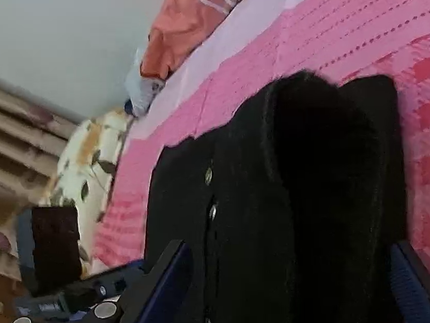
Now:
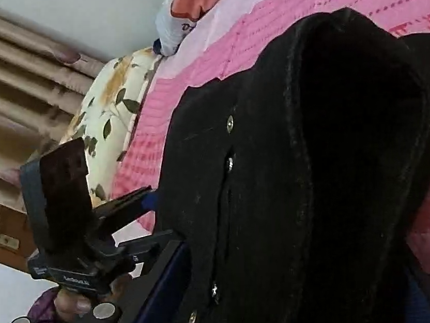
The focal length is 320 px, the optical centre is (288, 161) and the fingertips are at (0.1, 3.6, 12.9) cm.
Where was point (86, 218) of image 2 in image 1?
[75, 274]
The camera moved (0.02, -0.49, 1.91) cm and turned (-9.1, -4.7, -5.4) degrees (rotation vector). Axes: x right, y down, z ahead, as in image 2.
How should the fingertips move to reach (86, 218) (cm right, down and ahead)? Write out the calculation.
Same point in image 1: (75, 274)
Lens distortion: too large to triangulate
Depth ≈ 25.6 cm
Right of the camera ≈ -19.1 cm
Down from the camera ≈ 5.4 cm
From the fingertips = (right, down, depth) − fingertips = (-19.1, 5.4, 25.6) − (0.1, 3.6, 12.9) = (-19.2, 1.8, 12.7) cm
Would closing now pinch that exact spot? no
